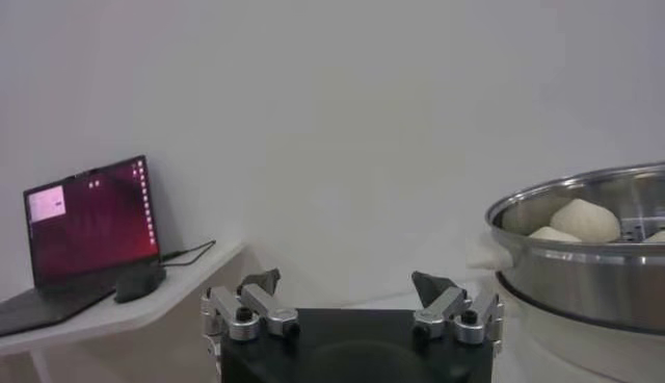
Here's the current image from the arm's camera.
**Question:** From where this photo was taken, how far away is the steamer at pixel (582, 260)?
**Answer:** roughly 28.5 cm

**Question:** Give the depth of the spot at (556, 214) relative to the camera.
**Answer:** roughly 46.4 cm

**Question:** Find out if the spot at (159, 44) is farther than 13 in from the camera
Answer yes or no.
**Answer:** yes

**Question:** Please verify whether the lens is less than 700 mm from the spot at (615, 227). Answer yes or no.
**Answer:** yes

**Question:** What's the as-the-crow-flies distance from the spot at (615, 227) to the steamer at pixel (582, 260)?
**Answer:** roughly 20.5 cm

